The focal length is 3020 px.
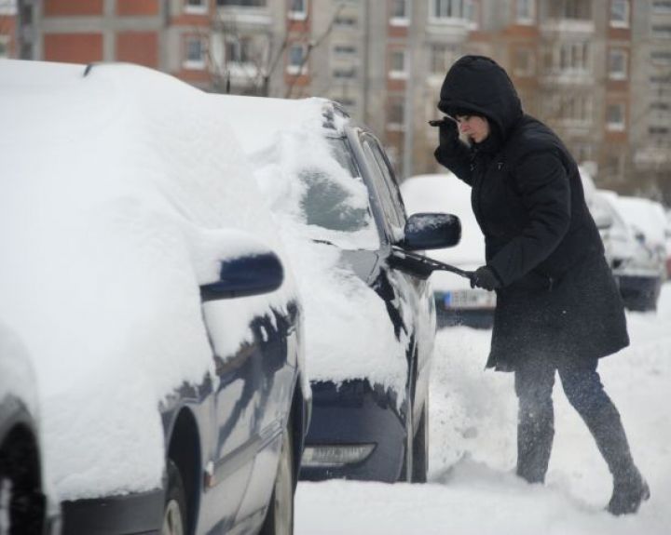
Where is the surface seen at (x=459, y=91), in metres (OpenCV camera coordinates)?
(0.48, -0.69, 11.75)

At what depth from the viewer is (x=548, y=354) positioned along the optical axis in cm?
1214

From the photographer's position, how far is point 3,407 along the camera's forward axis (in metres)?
4.79

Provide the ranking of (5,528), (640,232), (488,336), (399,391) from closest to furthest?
(5,528) < (399,391) < (488,336) < (640,232)

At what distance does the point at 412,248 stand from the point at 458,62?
76cm

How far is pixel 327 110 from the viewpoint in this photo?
13.2 meters

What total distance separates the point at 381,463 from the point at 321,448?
244 mm

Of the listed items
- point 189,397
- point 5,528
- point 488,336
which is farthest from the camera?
point 488,336

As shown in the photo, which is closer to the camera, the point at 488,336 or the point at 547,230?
the point at 547,230

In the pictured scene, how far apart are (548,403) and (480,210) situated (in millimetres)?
853

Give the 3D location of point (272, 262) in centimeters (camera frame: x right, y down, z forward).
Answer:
(-14, -1, 686)

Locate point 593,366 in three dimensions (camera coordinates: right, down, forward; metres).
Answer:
(1.03, 0.39, 12.06)

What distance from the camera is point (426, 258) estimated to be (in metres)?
12.0

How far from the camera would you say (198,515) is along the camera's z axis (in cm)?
644

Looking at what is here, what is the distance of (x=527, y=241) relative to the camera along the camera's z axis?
11624mm

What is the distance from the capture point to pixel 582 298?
39.4ft

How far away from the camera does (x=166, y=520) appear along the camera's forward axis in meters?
5.97

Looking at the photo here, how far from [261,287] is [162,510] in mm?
1192

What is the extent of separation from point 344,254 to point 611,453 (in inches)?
54.5

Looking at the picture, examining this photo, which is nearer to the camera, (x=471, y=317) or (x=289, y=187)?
(x=289, y=187)

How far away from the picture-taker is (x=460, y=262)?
2457 cm

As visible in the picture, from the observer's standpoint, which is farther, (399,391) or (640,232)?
(640,232)

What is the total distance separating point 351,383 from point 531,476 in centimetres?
175
